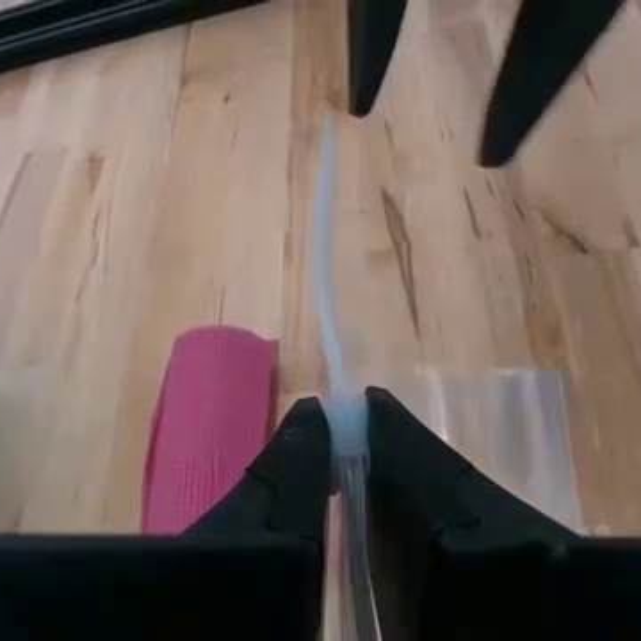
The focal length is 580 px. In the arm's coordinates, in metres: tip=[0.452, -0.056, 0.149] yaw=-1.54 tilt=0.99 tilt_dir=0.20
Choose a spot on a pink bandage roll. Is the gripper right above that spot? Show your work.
Pink bandage roll: at (205, 428)
Where the gripper would land: (411, 584)
Gap right in the image ≈ -0.075 m
Gap up in the image ≈ 0.058 m
Image right, in the arm's axes = (cos(yaw), sin(yaw)) = (cos(-1.54), sin(-1.54)) = (0.031, -1.000)
Image up, in the arm's axes = (-sin(yaw), cos(yaw)) = (1.000, 0.031)
Move = gap right × image right + gap up × image up = -0.075 × (0.031, -1.000) + 0.058 × (1.000, 0.031) = (0.056, 0.077) m
Goal = tip + move = (0.452, -0.056) + (0.056, 0.077) = (0.508, 0.021) m
Length of the move = √(0.056² + 0.077²) = 0.095 m
Lined up (within 0.02 m)? 0.095 ≥ 0.02, so no
